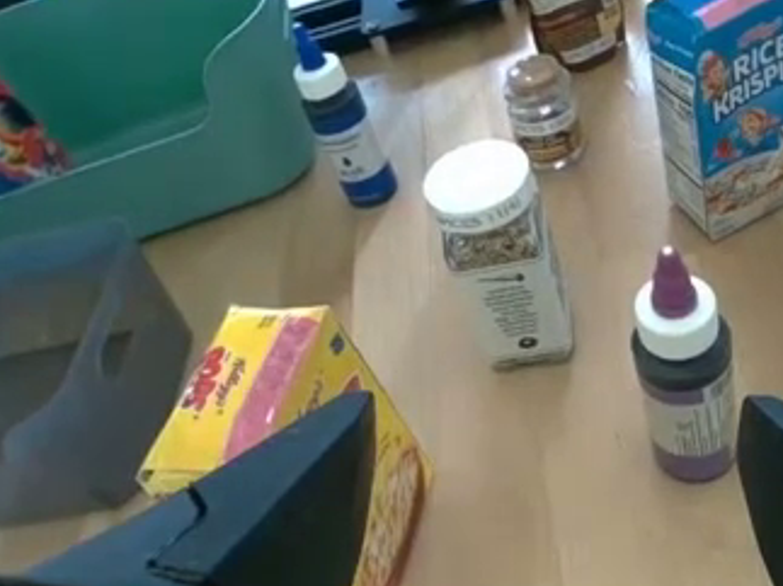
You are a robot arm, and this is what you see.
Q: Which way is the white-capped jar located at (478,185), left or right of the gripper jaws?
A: Pretty sure it's left.
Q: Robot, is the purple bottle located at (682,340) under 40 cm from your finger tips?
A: Yes
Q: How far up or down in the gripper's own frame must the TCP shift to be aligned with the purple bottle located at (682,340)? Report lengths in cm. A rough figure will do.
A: The gripper should go 5 cm down.
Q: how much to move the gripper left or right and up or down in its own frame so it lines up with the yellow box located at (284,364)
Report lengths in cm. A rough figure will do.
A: It's 8 cm to the left and 6 cm down in the gripper's frame.
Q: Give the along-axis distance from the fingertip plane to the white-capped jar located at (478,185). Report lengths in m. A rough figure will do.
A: Around 0.22 m to go.
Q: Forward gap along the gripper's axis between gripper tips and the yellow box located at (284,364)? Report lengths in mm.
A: The yellow box located at (284,364): 138 mm.
